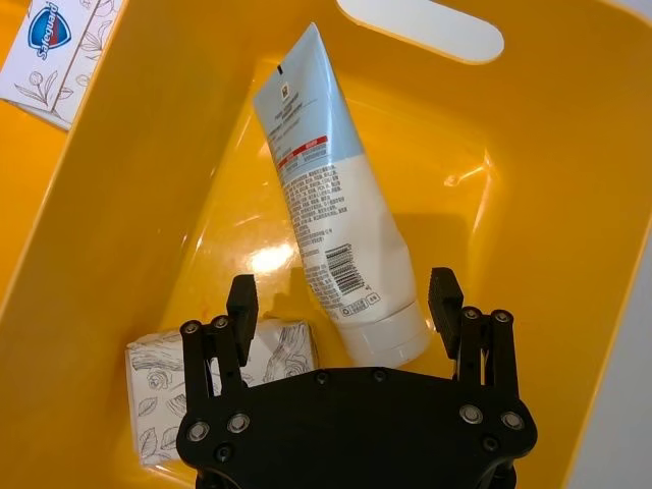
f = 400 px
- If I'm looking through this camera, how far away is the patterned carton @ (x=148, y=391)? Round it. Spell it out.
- Twenty centimetres.
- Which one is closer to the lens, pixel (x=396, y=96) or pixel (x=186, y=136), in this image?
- Pixel (x=186, y=136).
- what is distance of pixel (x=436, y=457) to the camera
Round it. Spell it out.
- Ten centimetres.
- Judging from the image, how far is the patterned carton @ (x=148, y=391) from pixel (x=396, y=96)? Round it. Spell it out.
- Twenty-one centimetres.
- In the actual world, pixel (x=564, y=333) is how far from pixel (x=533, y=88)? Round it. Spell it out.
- Twelve centimetres.
